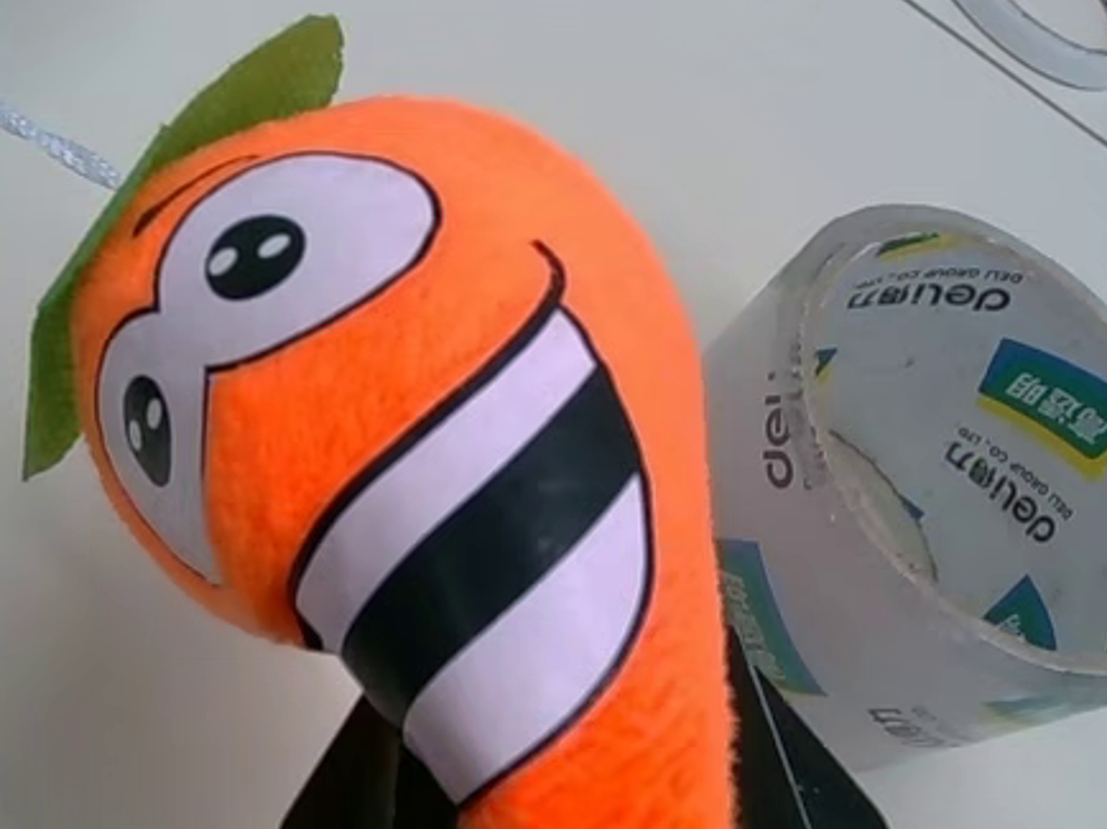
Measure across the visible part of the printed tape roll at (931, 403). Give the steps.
Actual span ≈ 8.4 cm
Edges: (880, 209), (1018, 727)
Apparent span = √((1018 - 880)² + (727 - 209)²) = 536 px
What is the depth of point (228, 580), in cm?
6.9
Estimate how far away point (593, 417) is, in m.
0.062
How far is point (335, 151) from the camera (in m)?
0.075
